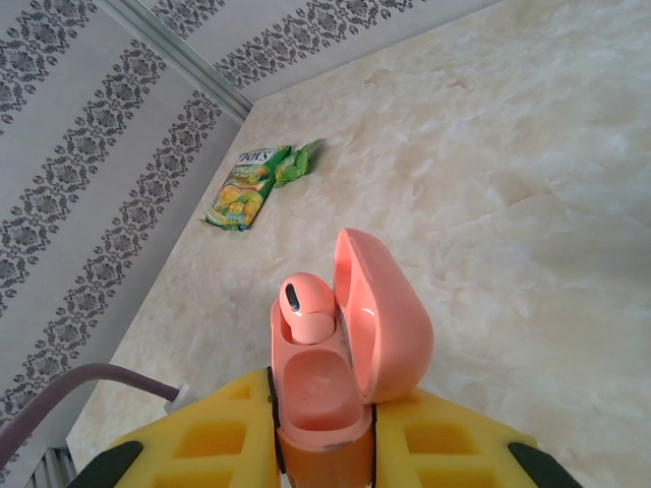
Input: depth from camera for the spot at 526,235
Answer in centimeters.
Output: It's 28.1cm away.
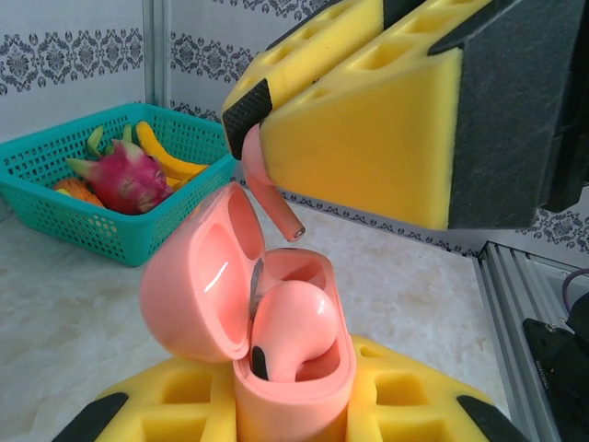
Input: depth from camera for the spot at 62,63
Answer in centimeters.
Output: It's 53.2cm away.
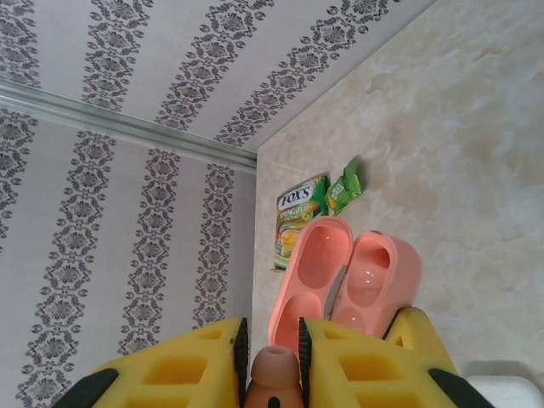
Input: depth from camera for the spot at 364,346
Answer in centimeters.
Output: It's 7.2cm away.
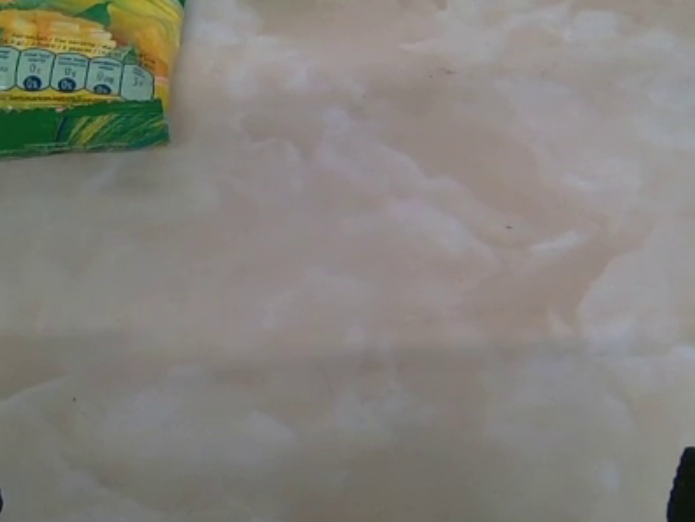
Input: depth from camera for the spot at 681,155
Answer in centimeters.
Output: It's 18.8cm away.
